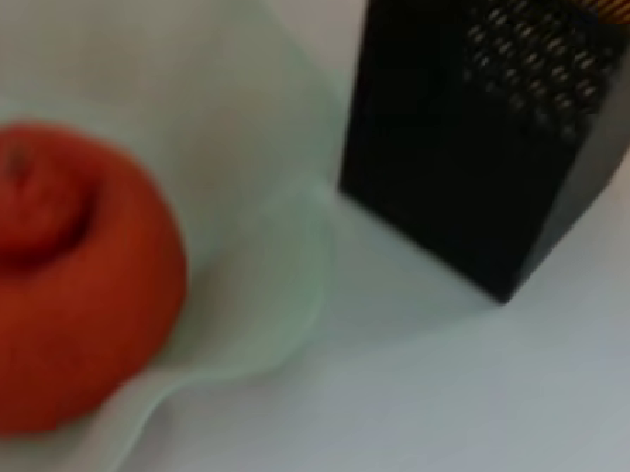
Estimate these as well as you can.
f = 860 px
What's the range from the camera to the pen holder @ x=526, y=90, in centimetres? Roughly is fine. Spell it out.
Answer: twenty-two centimetres
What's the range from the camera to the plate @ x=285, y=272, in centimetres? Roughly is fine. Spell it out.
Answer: twenty-three centimetres
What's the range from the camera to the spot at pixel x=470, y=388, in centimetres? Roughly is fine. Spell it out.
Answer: twenty-six centimetres
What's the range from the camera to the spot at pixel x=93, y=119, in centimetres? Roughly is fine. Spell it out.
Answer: thirty-one centimetres
